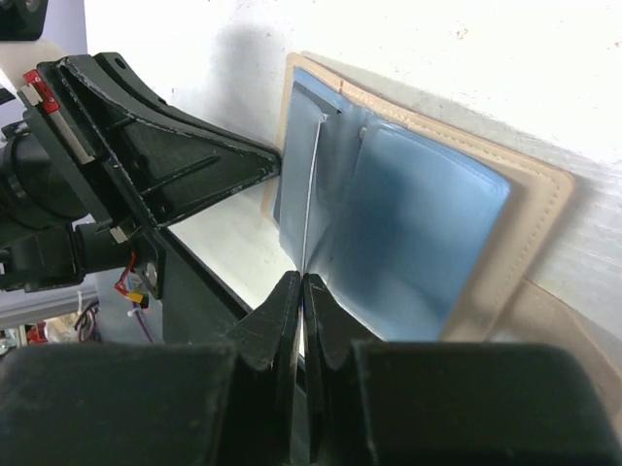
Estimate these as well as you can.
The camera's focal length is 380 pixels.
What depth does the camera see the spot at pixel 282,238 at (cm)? about 24.3 cm
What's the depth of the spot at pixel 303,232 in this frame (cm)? about 21.8 cm
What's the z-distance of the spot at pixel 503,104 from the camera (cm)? about 13.5 cm
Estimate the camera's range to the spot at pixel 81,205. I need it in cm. about 22.9 cm
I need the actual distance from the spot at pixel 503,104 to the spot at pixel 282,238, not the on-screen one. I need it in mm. about 147 mm
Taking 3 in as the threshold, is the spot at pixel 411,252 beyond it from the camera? yes
